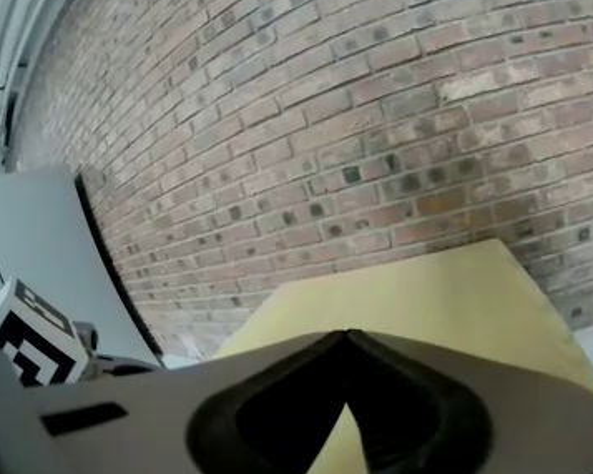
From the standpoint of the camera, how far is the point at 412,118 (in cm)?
47.0

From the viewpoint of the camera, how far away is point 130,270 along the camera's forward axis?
1203 mm

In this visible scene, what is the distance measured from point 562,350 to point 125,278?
5.345 ft

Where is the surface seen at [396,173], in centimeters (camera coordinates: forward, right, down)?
(53.1, 22.8, -14.5)

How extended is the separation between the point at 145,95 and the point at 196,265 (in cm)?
64.3

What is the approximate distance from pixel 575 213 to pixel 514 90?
337 mm

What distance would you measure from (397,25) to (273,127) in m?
0.39

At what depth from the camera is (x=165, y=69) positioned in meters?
0.70

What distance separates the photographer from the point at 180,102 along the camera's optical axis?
0.72 meters

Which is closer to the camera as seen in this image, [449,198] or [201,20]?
[449,198]

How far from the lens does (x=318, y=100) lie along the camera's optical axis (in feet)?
1.78

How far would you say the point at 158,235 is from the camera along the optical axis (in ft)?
3.23

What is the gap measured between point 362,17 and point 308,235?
22.30 inches

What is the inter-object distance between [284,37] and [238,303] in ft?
2.80

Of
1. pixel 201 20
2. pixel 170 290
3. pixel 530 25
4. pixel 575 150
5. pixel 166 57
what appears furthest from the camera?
pixel 170 290

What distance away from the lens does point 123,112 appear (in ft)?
2.80

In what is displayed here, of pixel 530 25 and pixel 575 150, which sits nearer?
pixel 530 25

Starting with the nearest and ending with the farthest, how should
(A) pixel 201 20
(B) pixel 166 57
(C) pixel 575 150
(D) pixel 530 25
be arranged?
1. (D) pixel 530 25
2. (C) pixel 575 150
3. (A) pixel 201 20
4. (B) pixel 166 57

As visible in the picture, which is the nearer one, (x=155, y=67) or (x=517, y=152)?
(x=517, y=152)

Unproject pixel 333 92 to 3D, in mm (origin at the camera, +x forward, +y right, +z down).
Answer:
(521, 77, -338)

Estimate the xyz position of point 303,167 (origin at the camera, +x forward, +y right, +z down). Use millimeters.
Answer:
(623, 14, -178)

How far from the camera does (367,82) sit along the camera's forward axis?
479 mm

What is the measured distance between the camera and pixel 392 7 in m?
0.39
